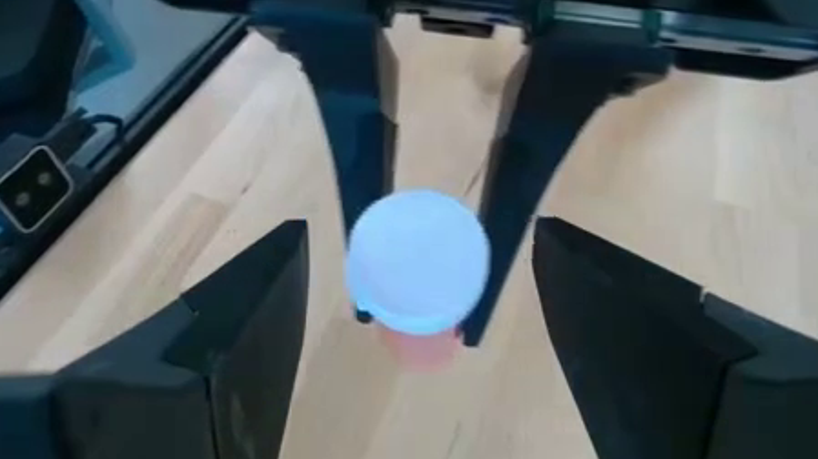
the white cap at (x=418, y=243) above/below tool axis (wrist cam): Up 0.003 m.
